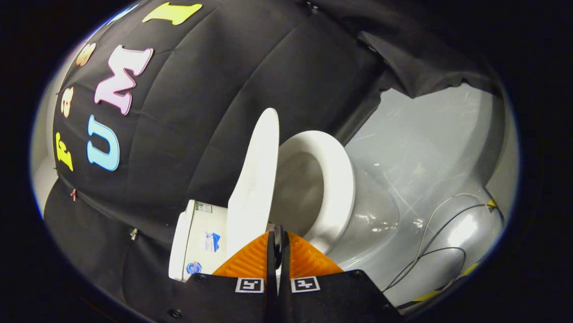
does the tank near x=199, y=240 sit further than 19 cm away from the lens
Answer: yes
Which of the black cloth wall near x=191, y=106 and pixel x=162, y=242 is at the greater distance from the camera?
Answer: pixel x=162, y=242
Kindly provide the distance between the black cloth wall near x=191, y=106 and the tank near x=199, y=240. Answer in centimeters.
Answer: 56.3
